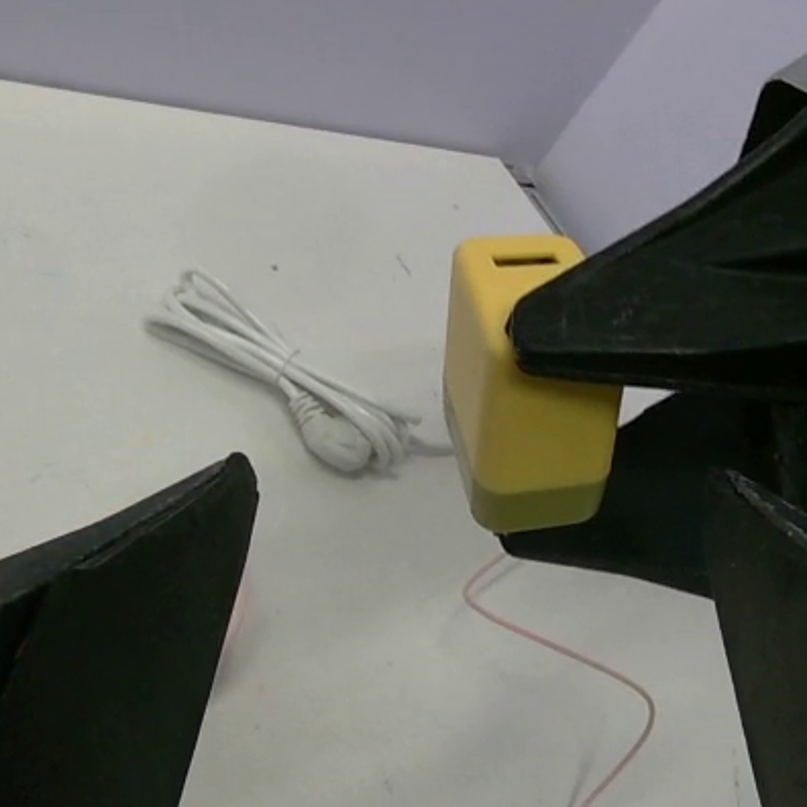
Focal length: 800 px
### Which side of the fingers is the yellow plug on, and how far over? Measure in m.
right: 0.010 m

